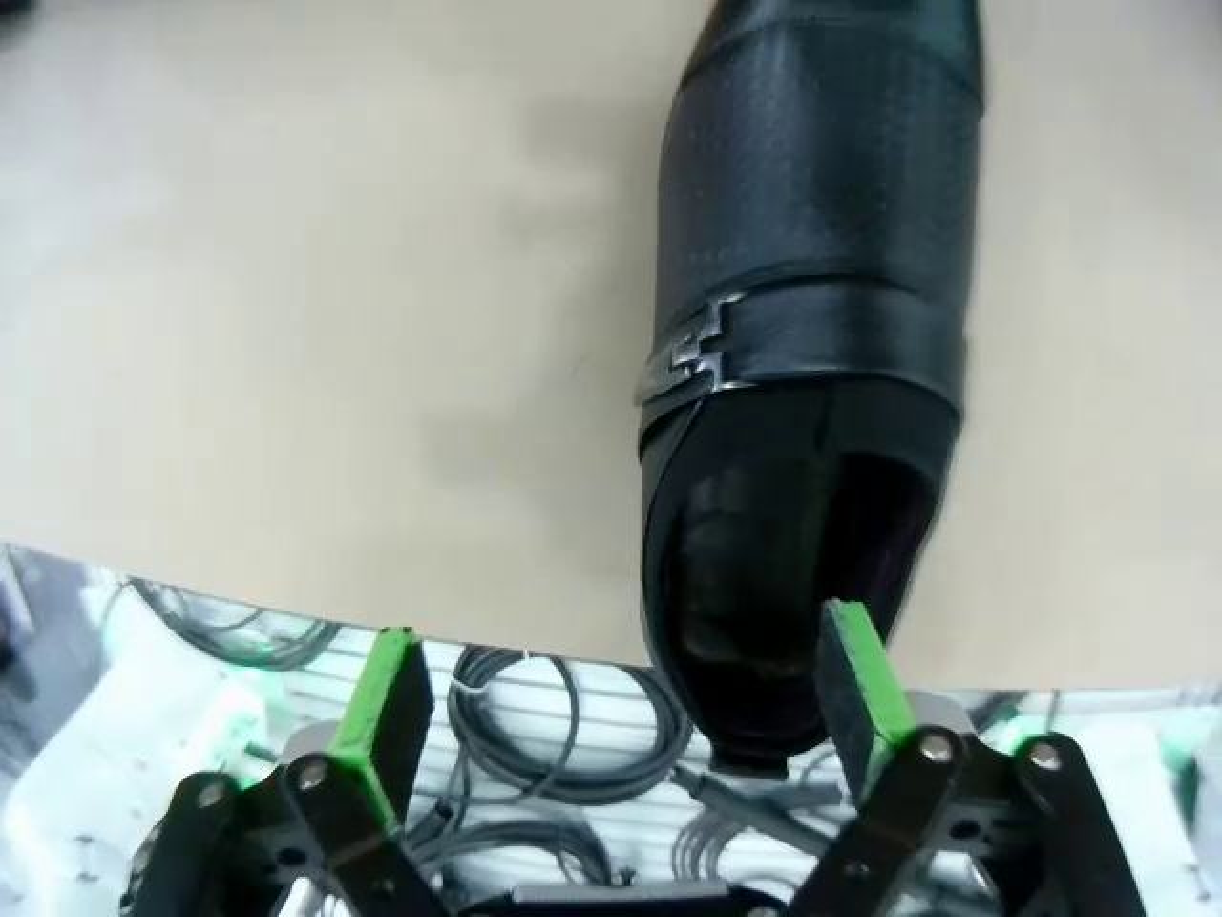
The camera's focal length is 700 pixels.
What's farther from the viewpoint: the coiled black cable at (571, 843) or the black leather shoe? The coiled black cable.
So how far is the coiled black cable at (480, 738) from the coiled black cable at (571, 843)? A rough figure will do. 14 cm.
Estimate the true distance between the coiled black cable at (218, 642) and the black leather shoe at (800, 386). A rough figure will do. 55 cm.
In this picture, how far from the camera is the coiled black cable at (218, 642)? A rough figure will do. 51 cm.
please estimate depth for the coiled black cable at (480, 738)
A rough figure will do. 50 cm.
